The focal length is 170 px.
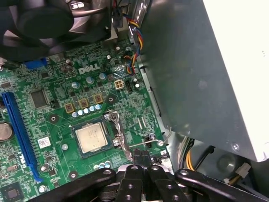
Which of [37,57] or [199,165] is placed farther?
[199,165]

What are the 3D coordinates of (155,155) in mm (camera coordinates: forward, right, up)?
(222, 28, -68)

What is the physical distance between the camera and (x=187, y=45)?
0.113 m

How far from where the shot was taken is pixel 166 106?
19.7 cm

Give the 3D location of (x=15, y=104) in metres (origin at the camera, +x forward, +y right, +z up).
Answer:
(0.199, -0.142, 0.000)

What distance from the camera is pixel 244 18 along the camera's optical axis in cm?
8.6

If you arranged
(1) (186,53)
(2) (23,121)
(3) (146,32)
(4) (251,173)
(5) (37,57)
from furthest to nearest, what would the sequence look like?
(4) (251,173) > (2) (23,121) > (3) (146,32) > (5) (37,57) > (1) (186,53)

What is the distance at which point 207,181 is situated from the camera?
3.80 inches

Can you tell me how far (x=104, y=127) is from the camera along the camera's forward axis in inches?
8.33

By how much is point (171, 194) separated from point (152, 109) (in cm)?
14.9

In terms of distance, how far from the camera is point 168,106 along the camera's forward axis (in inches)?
7.58

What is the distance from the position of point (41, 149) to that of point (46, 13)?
0.531 feet

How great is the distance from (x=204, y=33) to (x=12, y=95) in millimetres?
214

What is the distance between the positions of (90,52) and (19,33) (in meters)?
0.091

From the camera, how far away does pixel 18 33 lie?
0.435ft

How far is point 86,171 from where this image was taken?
0.691ft

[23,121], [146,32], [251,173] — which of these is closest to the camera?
[146,32]

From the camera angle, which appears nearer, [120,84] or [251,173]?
[120,84]

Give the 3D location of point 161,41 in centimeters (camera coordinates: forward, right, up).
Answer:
(15.0, 2.5, 5.7)

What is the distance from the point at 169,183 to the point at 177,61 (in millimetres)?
90

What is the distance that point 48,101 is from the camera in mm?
207

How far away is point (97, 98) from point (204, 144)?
0.168 metres
